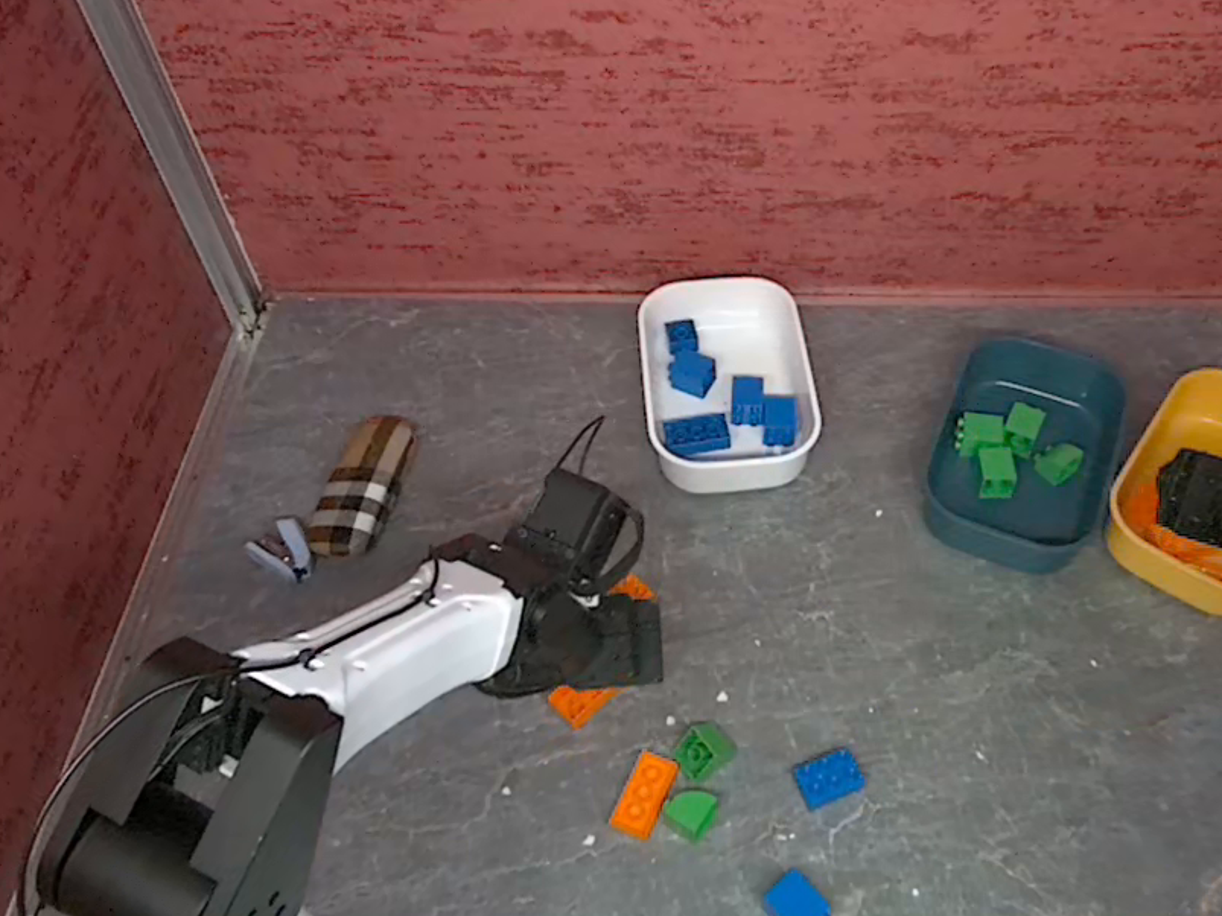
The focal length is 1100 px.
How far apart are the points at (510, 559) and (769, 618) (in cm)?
36.3
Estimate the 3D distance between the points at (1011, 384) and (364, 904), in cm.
77.4
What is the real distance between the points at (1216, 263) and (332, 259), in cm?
99.2
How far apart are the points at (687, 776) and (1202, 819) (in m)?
0.415
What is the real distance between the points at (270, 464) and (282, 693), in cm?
66.5
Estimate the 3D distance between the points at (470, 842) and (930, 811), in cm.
36.7
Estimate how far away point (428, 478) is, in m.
1.090
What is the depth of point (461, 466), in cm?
109.7
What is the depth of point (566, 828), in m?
0.874
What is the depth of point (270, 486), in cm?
108.7
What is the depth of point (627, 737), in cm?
92.5
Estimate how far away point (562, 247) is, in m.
1.222
